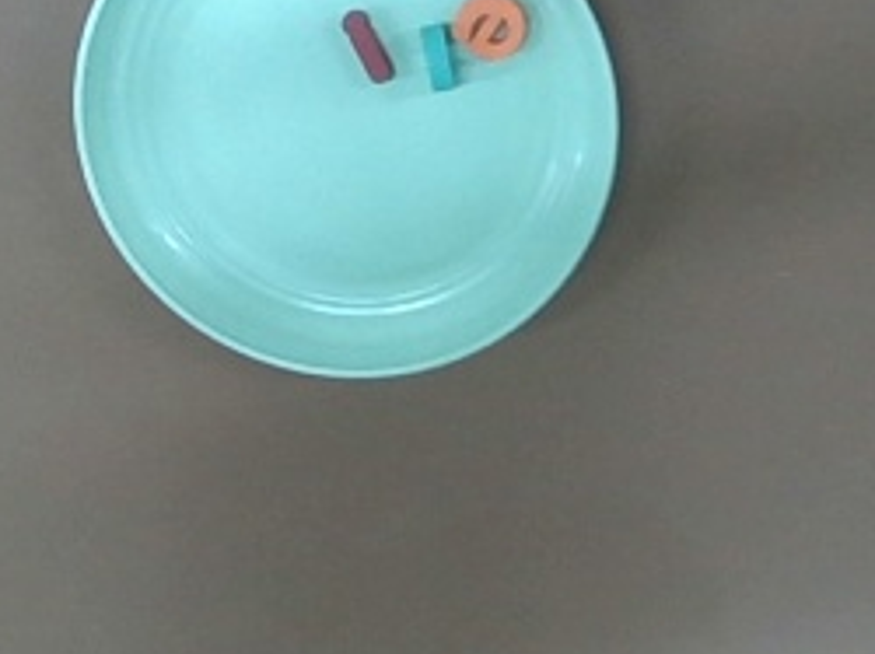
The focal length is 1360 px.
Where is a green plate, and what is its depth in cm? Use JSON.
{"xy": [348, 225], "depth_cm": 52.2}
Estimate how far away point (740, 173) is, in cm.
51.8
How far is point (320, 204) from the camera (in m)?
0.520
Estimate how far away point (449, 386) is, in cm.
55.0
